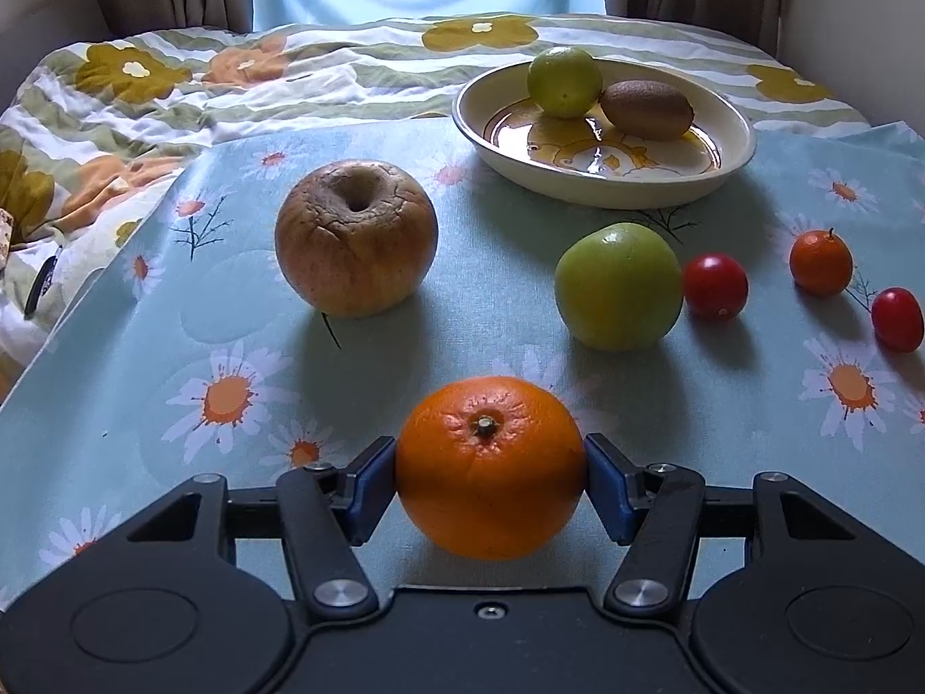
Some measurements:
### bigger irl: the wrinkled brown apple located at (357, 228) or the orange located at (490, 454)?
the wrinkled brown apple

### In image coordinates, must the wrinkled brown apple located at (357, 228) move up or down to reach the orange located at (490, 454)?
down

### If the green apple located at (619, 281) were picked up and set down at the wrinkled brown apple located at (357, 228), which way would it have moved across the image: left or right?
left

### In this gripper camera view, is the green apple located at (619, 281) narrow enough to fit between fingers that open to 13 centimeters? Return a boolean.
true

### To be at the orange located at (490, 454), must the green apple located at (619, 281) go farther from the camera or closer to it?
closer

